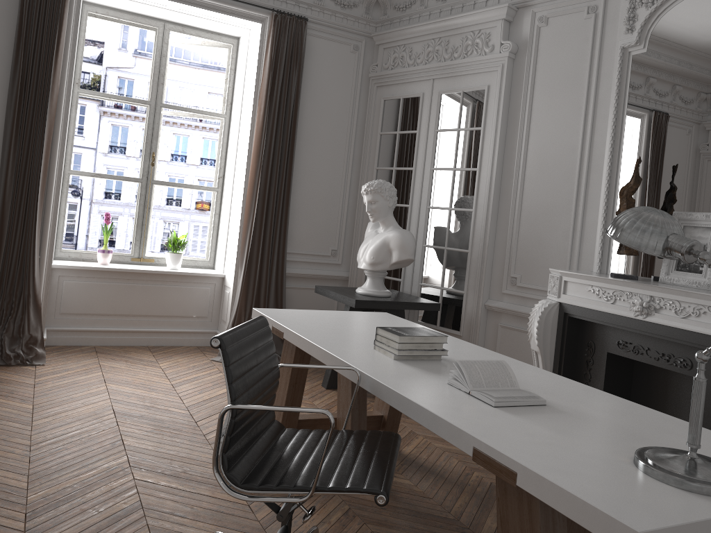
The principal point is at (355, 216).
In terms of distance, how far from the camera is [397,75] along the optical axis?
224 inches

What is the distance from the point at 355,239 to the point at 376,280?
113cm

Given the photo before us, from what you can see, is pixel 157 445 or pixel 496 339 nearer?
pixel 157 445

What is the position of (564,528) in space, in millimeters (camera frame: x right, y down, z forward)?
(546, 817, 1607)

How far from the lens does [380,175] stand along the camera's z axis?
578cm

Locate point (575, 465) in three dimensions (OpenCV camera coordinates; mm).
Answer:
(562, 636, 1570)

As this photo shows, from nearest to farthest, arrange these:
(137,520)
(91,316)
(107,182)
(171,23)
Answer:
(137,520) → (91,316) → (171,23) → (107,182)

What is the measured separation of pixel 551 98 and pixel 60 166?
384 centimetres

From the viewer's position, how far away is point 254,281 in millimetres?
5428

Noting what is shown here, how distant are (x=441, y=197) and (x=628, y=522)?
4.02 metres

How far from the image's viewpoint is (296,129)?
5.68 metres

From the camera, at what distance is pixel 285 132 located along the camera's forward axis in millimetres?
5563

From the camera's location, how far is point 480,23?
5.01 m

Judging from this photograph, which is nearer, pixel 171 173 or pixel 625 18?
pixel 625 18

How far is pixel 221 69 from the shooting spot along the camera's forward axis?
8.85 meters

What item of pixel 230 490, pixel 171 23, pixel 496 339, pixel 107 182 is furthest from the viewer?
pixel 107 182

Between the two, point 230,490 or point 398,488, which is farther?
point 398,488

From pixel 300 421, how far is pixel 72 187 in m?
6.08

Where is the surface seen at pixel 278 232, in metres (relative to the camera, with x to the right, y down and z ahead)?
(-0.70, 0.15, 5.60)

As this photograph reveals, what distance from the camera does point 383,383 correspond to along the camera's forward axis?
2.18 meters

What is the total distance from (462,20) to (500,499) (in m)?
4.22

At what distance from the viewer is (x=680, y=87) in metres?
3.73

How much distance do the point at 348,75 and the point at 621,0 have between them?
2.57 metres
